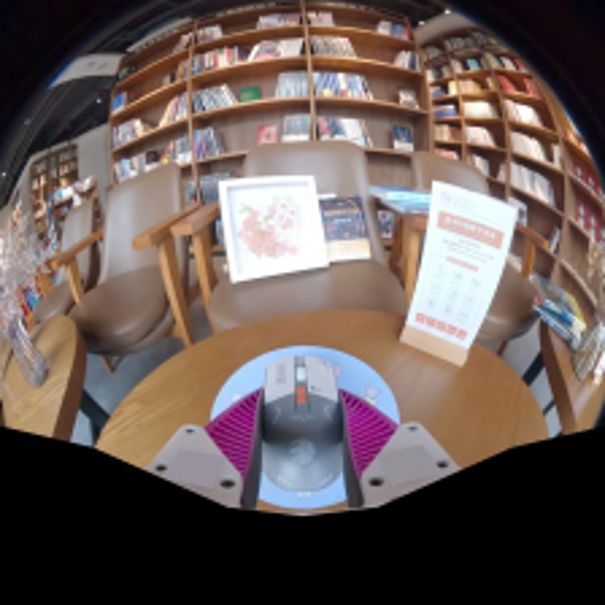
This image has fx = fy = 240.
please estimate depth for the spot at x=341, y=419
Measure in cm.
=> It's roughly 12.7 centimetres from the lens.
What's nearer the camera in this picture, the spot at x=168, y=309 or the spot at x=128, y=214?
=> The spot at x=168, y=309 is nearer the lens.
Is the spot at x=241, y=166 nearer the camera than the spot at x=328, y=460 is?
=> no
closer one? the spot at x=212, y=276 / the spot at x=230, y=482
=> The spot at x=230, y=482 is nearer.
